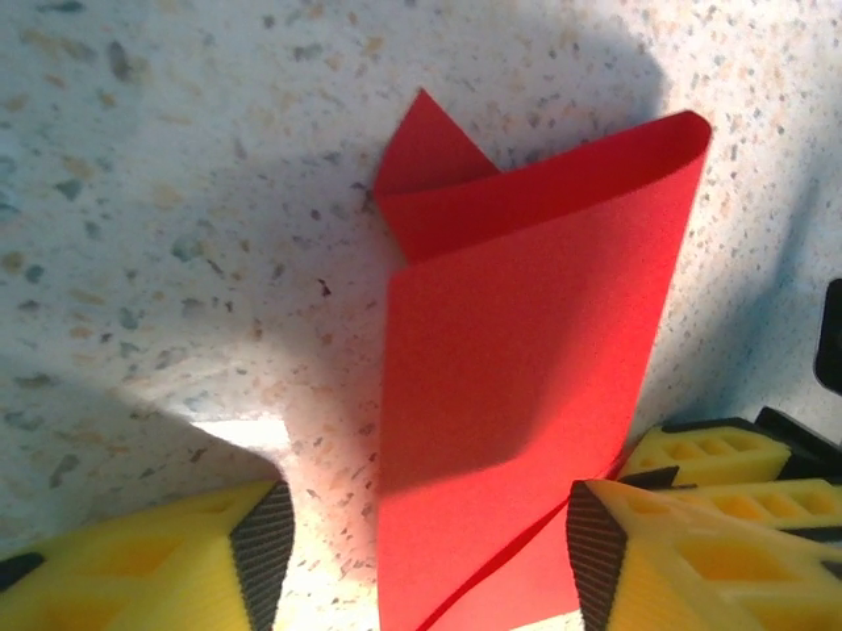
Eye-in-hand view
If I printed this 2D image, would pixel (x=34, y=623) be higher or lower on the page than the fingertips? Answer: lower
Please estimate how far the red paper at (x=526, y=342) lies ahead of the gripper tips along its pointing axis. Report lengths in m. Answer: 0.025
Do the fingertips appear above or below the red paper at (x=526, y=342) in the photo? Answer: below
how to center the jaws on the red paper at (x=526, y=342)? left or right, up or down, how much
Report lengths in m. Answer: right: 0.020, up: 0.019
